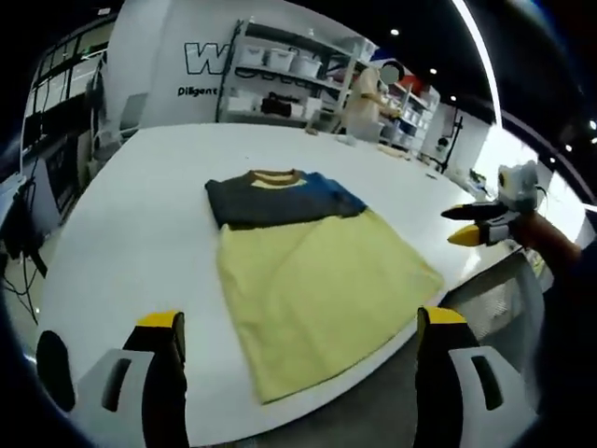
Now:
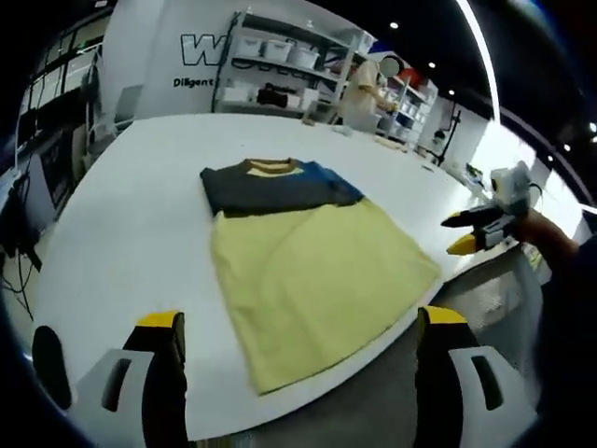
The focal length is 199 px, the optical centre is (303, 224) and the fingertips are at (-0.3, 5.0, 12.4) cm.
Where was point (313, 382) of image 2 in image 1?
[317, 391]
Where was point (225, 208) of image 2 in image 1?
[230, 221]
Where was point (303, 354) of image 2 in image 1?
[306, 365]
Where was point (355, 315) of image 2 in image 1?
[358, 326]
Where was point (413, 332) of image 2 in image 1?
[415, 344]
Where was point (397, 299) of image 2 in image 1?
[400, 310]
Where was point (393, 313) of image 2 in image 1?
[395, 323]
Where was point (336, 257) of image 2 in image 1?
[340, 269]
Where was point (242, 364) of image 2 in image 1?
[246, 375]
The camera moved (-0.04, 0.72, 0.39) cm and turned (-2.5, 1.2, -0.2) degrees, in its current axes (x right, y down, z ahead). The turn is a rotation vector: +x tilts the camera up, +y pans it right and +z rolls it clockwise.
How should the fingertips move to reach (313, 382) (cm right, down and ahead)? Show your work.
Match in image 1: (317, 391)
Lens distortion: too large to triangulate
Estimated depth ~ 14.1 cm
Right of the camera ~ 1.0 cm
Down from the camera ~ 14.8 cm
From the fingertips = (right, down, depth) - fingertips = (1.0, 14.8, 14.1) - (-0.3, 5.0, 12.4) = (1.3, 9.8, 1.7) cm
If I closed now, would that point be between the fingertips? no
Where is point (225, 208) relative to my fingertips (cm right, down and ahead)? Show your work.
Match in image 1: (230, 221)
Lens distortion: small
Without the rotation = (230, 221) rotated by (2.5, -1.2, 0.2) degrees = (225, 212)
Parallax in y = 212 - 208 = 4 px, too small to triangulate
Estimated depth ~ 28.2 cm
Right of the camera ~ -11.7 cm
Down from the camera ~ -2.3 cm
From the fingertips = (right, down, depth) - fingertips = (-11.7, -2.3, 28.2) - (-0.3, 5.0, 12.4) = (-11.4, -7.3, 15.8) cm
If I closed now, would that point be between the fingertips? no
